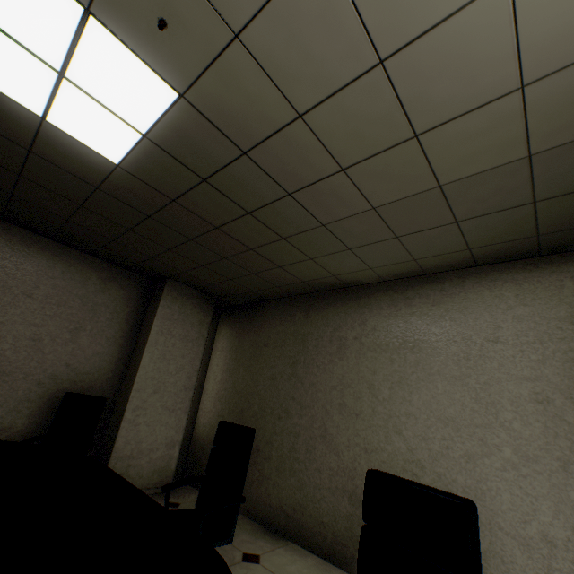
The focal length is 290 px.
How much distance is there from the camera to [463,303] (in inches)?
117

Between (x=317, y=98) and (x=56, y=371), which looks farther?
(x=56, y=371)

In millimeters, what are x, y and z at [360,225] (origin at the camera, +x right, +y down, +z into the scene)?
(671, -564, 2633)

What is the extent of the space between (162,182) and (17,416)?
336cm

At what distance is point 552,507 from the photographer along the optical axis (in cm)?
209

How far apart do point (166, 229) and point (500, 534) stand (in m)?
4.04

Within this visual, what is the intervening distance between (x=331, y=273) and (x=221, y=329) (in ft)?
9.33

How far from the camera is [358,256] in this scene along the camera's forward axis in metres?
3.17

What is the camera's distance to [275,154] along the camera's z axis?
79.0 inches

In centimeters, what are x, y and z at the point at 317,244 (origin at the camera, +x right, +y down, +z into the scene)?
(33, -45, 304)

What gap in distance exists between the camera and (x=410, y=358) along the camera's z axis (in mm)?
3109

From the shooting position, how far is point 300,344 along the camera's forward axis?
415cm

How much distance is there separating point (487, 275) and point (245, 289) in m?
3.21

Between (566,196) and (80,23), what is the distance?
3.10m

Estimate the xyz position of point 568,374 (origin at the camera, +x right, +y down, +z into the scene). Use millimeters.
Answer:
(2243, 697, 2289)

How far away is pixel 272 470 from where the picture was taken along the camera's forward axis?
12.1ft

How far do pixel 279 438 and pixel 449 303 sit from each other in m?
2.70

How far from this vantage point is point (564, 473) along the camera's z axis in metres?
2.11

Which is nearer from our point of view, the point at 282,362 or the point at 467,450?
the point at 467,450

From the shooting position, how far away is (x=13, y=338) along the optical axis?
11.3 ft

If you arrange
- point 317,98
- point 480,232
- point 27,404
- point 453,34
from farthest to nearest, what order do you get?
1. point 27,404
2. point 480,232
3. point 317,98
4. point 453,34

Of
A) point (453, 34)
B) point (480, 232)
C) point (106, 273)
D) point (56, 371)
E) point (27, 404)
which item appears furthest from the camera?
point (106, 273)

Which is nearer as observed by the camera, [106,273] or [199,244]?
[199,244]
